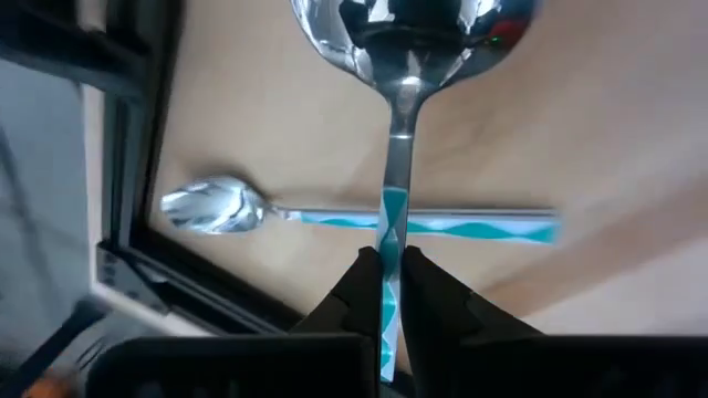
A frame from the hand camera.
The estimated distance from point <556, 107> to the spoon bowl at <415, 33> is 6.3 centimeters.
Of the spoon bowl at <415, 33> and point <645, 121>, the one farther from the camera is point <645, 121>.
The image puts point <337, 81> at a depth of 14.3 centimeters.
